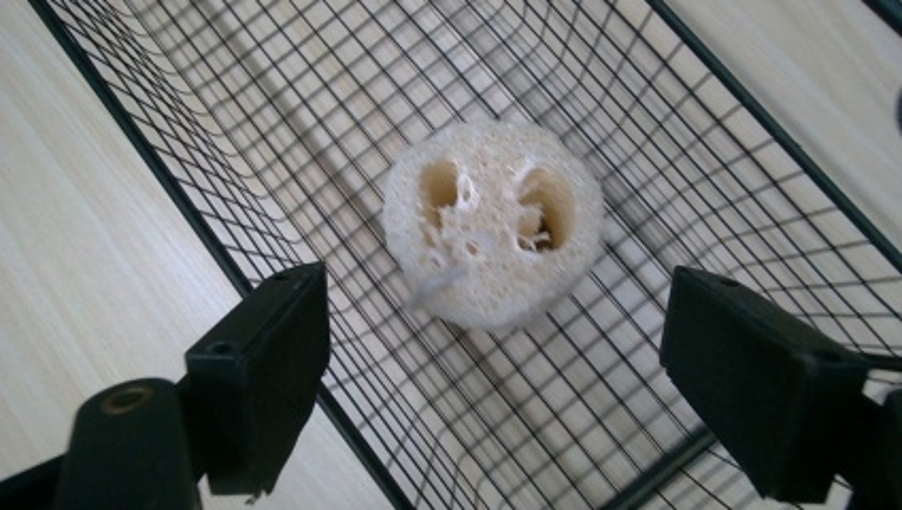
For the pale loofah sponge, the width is 59 mm.
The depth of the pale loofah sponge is 124 mm.
